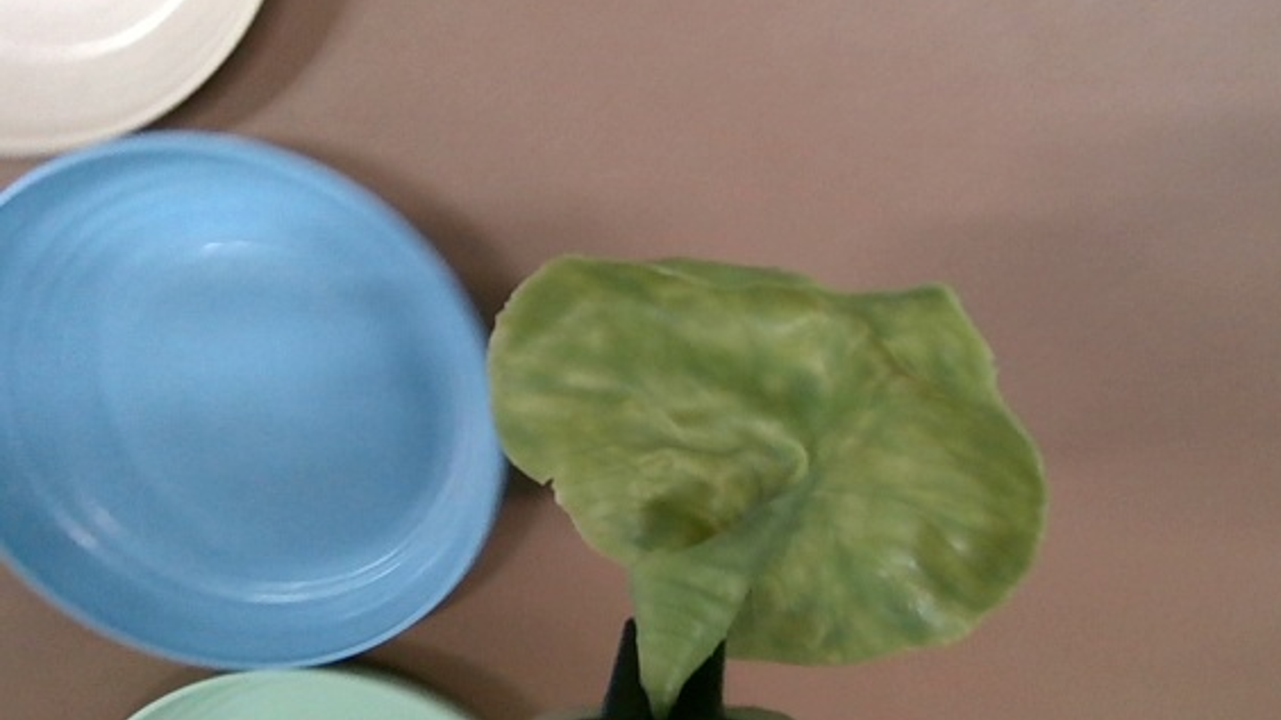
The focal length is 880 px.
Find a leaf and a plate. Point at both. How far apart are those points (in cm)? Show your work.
Leaf: pixel (805, 469), depth ≈ 13.7 cm
Plate: pixel (255, 462), depth ≈ 33.2 cm
Offset across the image ≈ 19.4 cm
Depth offset = 33.2 - 13.7 = 19.5 cm
Total distance = √(offset across the image² + depth offset²) = √(19.4² + 19.5²) = 27.5 cm
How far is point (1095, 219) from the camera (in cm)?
31.5
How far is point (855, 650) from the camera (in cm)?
14.2
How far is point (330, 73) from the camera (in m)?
0.297
